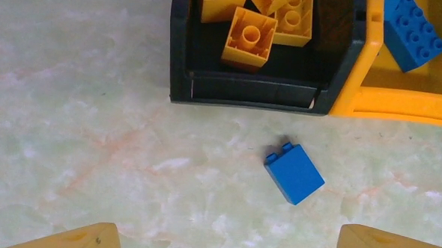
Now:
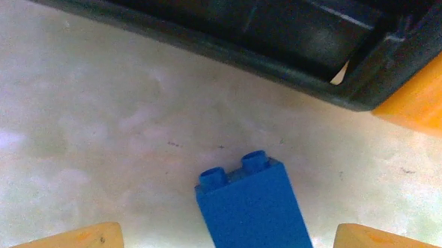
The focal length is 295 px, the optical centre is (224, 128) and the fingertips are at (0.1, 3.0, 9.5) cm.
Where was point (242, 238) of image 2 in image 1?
[290, 180]
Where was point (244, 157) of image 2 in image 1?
[283, 146]
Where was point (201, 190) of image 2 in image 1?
[268, 164]
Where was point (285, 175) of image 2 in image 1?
[302, 149]
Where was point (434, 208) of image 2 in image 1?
[376, 152]
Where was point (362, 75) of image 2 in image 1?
[318, 104]
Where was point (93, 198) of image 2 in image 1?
[222, 179]
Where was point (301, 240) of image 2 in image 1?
[316, 175]
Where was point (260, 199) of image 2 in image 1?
[294, 161]
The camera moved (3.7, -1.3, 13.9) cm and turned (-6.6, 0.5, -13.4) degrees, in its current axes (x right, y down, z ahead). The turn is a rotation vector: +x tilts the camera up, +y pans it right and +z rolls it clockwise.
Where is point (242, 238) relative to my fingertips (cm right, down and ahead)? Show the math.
In image 1: (290, 180)
Lens distortion: small
With the camera's turn undone = (290, 180) rotated by (6.6, -0.5, 13.4) degrees = (277, 159)
Disparity in y = 159 - 238 = -79 px
Pixels from centre = 159 - 128 = 31 px
Depth = (focal length * move down - pixels from centre * move ahead) / disparity = (295 * (-1.3) - 31 * 13.9) / (-79) = (-383.5 - 430.9) / (-79) = -814.4 / (-79) = 10.3 cm
Right of the camera = (x - centre x) * depth / focal length = (242 - 224) * 10.3 / 295 = 0.6 cm
Down from the camera = (y - centre y) * depth / focal length = (238 - 128) * 10.3 / 295 = 3.8 cm
From the fingertips = (right, down, depth) - fingertips = (0.6, 3.8, 10.3) - (0.1, 3.0, 9.5) = (0.5, 0.8, 0.8) cm
Between the fingers? maybe
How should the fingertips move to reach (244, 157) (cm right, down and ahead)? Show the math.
In image 1: (283, 146)
Lens distortion: small
With the camera's turn undone = (283, 146) rotated by (6.6, -0.5, 13.4) degrees = (278, 125)
Disparity in x = 278 - 244 = 34 px
Pixels from centre = 278 - 224 = 54 px
Depth = (focal length * move right - pixels from centre * move ahead) / disparity = (295 * 3.7 - 54 * 13.9) / 34 = (1091.5 - 750.6) / 34 = 340.9 / 34 = 10.0 cm
Right of the camera = (x - centre x) * depth / focal length = (244 - 224) * 10.0 / 295 = 0.7 cm
Down from the camera = (y - centre y) * depth / focal length = (157 - 128) * 10.0 / 295 = 1.0 cm
From the fingertips = (right, down, depth) - fingertips = (0.7, 1.0, 10.0) - (0.1, 3.0, 9.5) = (0.6, -2.0, 0.5) cm
Between the fingers? maybe
